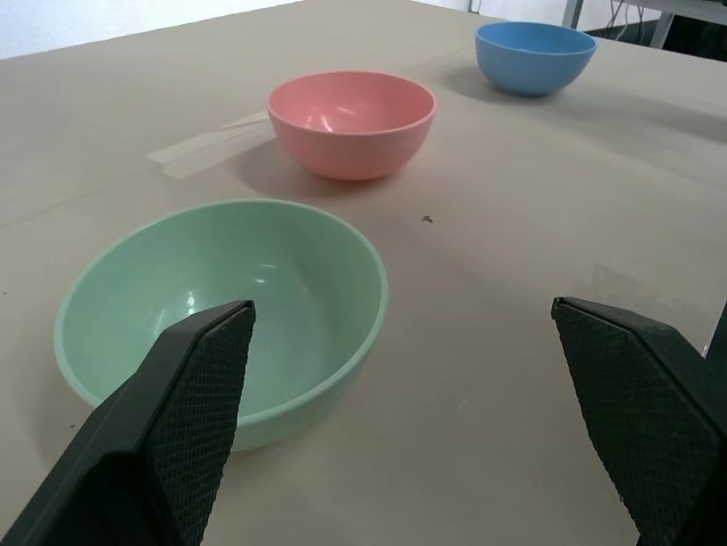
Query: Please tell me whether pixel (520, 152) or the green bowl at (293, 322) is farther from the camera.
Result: pixel (520, 152)
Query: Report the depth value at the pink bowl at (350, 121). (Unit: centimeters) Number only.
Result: 40.6
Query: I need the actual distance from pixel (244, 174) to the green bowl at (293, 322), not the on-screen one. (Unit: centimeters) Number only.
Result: 17.1
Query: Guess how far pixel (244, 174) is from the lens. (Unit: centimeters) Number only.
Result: 35.2
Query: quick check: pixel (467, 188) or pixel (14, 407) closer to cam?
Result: pixel (14, 407)
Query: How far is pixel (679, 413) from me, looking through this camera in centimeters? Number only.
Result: 6.3
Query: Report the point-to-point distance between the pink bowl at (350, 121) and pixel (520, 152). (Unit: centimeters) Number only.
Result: 15.2
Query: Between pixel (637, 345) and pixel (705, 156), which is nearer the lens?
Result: pixel (637, 345)
